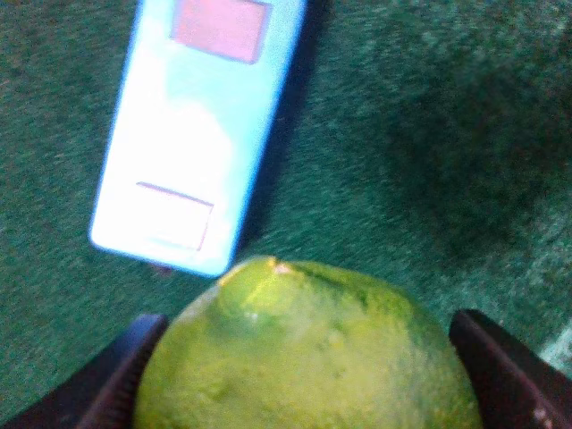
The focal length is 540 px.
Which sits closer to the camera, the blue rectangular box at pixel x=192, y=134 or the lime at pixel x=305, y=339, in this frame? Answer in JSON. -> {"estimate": "lime"}
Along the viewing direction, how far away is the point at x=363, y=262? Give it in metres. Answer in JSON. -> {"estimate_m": 0.234}
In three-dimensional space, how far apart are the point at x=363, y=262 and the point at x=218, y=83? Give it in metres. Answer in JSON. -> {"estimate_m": 0.098}
